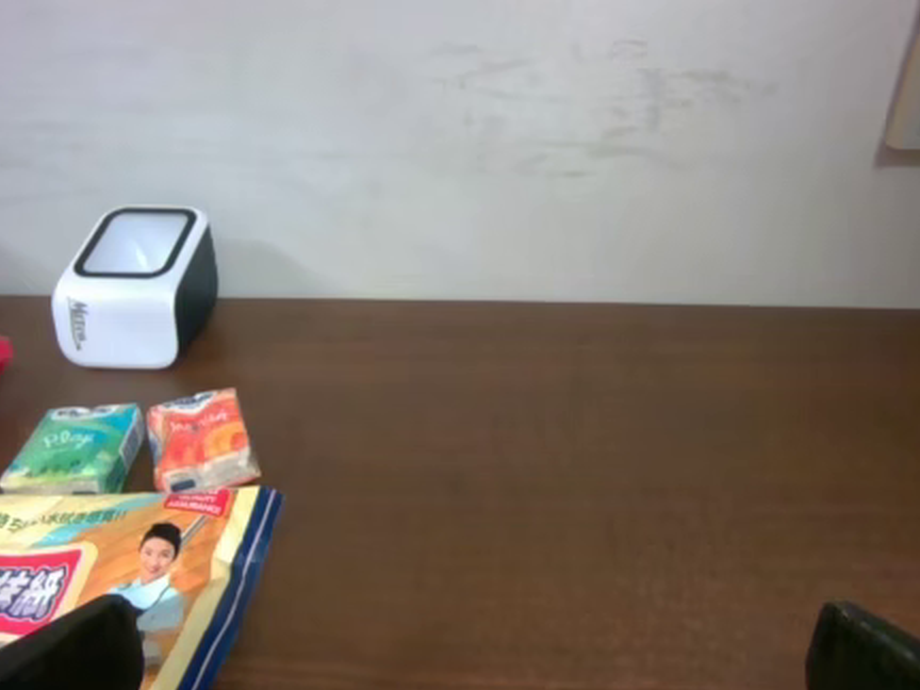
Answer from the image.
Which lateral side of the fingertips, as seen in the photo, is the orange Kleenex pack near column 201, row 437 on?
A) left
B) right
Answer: A) left
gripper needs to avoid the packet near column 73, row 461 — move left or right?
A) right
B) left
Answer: A) right
